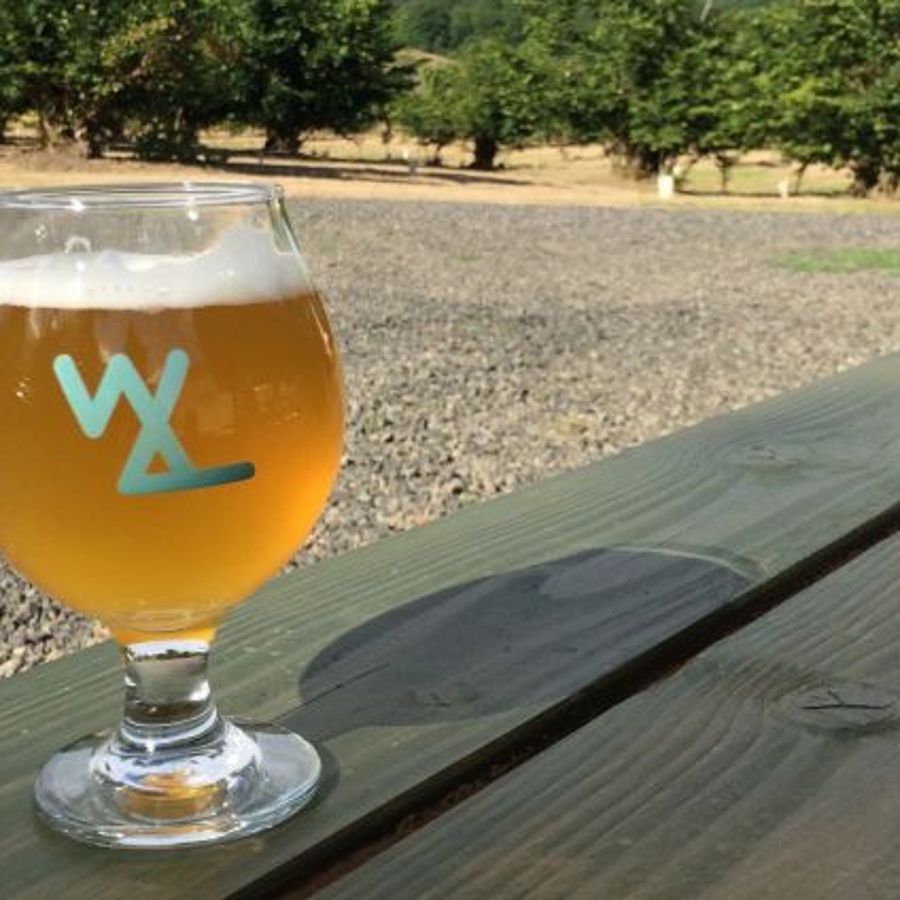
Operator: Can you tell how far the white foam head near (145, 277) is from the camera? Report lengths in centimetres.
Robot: Looks like 50.7 centimetres.
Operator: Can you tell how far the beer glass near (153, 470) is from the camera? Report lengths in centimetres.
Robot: Looks like 49.5 centimetres.
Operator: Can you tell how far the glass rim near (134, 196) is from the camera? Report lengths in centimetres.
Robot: Looks like 52.4 centimetres.
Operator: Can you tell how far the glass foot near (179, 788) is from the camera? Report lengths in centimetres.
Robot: Looks like 50.2 centimetres.
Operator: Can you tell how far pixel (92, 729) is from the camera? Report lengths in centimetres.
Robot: Looks like 53.5 centimetres.
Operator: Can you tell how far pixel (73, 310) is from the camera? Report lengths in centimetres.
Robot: Looks like 50.3 centimetres.
